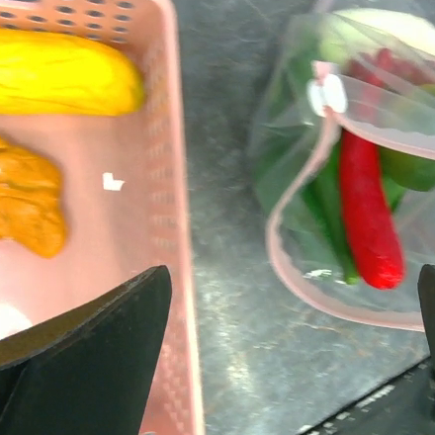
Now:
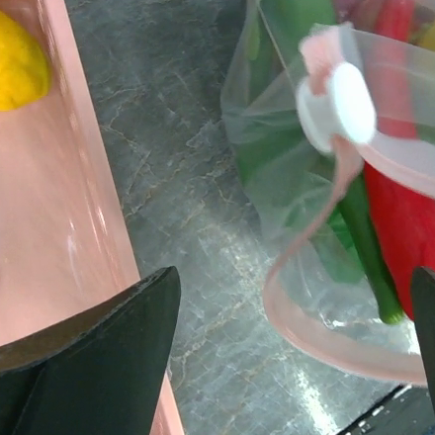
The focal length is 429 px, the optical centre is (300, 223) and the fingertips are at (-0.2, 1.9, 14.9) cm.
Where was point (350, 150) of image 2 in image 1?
[331, 118]
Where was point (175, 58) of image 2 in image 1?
[220, 104]
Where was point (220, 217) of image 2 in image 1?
[236, 221]
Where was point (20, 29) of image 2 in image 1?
[133, 67]
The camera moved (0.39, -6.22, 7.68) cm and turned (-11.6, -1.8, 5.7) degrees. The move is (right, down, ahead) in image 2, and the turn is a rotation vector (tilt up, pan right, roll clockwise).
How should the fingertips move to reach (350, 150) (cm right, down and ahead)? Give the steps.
Same point in image 1: (331, 118)
Lens distortion: small
With the camera's turn undone = (331, 118) rotated by (11.6, 1.8, -5.7) degrees = (331, 16)
Parallax in y = 16 - 150 = -134 px
Pixels from centre = 16 - 223 = -207 px
Depth = (focal length * move down - pixels from centre * move ahead) / parallax = (429 * (-6.22) - (-207) * 7.68) / (-134) = (-2668.38 - (-1589.76)) / (-134) = -1078.62 / (-134) = 8.0 cm
Right of the camera = (x - centre x) * depth / focal length = (350 - 300) * 8.0 / 429 = 0.9 cm
Down from the camera = (y - centre y) * depth / focal length = (150 - 223) * 8.0 / 429 = -1.4 cm
Offset = (right, down, depth) - fingertips = (0.9, -1.4, 8.0) - (-0.2, 1.9, 14.9) = (1.1, -3.3, -6.9) cm
Would closing now pinch that exact spot? no
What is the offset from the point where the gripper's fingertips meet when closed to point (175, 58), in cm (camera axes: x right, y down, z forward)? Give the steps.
Same point in image 1: (220, 104)
Lens distortion: small
With the camera's turn undone = (220, 104) rotated by (11.6, 1.8, -5.7) degrees = (211, 14)
Parallax in y = 14 - 58 = -44 px
Pixels from centre = 14 - 223 = -209 px
Depth = (focal length * move down - pixels from centre * move ahead) / parallax = (429 * (-6.22) - (-209) * 7.68) / (-44) = (-2668.38 - (-1605.12)) / (-44) = -1063.26 / (-44) = 24.2 cm
Right of the camera = (x - centre x) * depth / focal length = (175 - 300) * 24.2 / 429 = -7.1 cm
Down from the camera = (y - centre y) * depth / focal length = (58 - 223) * 24.2 / 429 = -9.3 cm
Offset = (right, down, depth) - fingertips = (-7.1, -9.3, 24.2) - (-0.2, 1.9, 14.9) = (-6.9, -11.2, 9.3) cm
Would closing now pinch that exact spot? no
